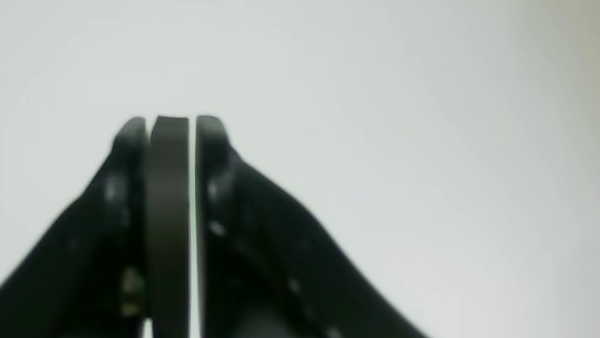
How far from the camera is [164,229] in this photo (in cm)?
8.9

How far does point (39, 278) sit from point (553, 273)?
0.600 ft

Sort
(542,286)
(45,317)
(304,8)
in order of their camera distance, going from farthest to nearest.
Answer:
(304,8) > (542,286) > (45,317)

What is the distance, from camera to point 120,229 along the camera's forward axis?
8.6 cm

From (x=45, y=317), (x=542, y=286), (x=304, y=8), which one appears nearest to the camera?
(x=45, y=317)

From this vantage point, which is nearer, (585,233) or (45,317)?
(45,317)

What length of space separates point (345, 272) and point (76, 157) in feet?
0.830

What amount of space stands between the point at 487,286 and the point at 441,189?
0.041 m

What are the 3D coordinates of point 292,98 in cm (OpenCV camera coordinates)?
(-0.5, -3.3, 27.0)

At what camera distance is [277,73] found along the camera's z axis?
0.279 meters

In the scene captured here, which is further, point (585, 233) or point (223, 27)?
point (223, 27)

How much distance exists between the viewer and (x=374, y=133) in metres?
0.250

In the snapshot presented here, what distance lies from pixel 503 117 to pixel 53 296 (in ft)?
0.672

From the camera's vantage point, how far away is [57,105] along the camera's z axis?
317 mm

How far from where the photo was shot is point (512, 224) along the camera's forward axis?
0.218m

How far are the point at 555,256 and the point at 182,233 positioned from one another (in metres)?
0.161

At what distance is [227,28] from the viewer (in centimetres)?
30.2

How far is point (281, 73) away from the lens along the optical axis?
0.915 feet

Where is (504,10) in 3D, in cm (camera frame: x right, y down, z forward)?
(8.5, -6.7, 25.8)

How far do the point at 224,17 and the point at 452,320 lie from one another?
192mm

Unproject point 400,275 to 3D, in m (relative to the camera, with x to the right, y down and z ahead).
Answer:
(0.036, 0.040, 0.220)

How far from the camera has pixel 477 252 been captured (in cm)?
21.7

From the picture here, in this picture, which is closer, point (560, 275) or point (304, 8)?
point (560, 275)
